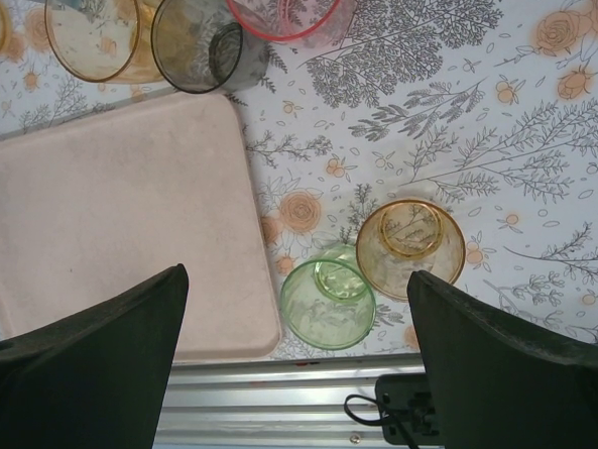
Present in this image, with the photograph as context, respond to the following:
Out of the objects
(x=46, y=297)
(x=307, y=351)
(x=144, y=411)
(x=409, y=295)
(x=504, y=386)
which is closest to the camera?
(x=504, y=386)

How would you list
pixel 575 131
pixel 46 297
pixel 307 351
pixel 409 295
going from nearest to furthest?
pixel 409 295 → pixel 575 131 → pixel 307 351 → pixel 46 297

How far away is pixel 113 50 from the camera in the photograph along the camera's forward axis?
14.97 inches

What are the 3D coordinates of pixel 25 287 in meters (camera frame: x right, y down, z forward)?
(-0.336, 0.077, 0.485)

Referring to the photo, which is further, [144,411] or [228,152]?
[228,152]

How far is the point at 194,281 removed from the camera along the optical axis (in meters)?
0.414

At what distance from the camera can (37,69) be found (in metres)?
0.415

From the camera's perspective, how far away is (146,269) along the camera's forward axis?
42.8cm

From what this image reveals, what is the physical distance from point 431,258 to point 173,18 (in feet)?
0.911

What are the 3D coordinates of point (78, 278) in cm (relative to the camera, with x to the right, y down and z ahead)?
(-25.6, 6.3, 45.9)

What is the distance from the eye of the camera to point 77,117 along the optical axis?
41.5cm

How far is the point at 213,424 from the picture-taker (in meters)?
0.455

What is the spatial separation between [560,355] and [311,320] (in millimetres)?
255

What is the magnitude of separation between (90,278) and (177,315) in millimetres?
373

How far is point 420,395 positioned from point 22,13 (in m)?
0.548

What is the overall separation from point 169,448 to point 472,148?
0.479 meters

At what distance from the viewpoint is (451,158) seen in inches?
12.71

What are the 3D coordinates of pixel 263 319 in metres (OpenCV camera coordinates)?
(-0.036, 0.096, 0.401)

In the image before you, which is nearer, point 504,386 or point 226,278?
point 504,386

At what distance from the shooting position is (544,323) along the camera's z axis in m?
0.330

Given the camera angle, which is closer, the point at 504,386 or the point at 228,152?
the point at 504,386

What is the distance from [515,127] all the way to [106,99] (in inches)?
14.91

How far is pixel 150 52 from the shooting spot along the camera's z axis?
296 millimetres
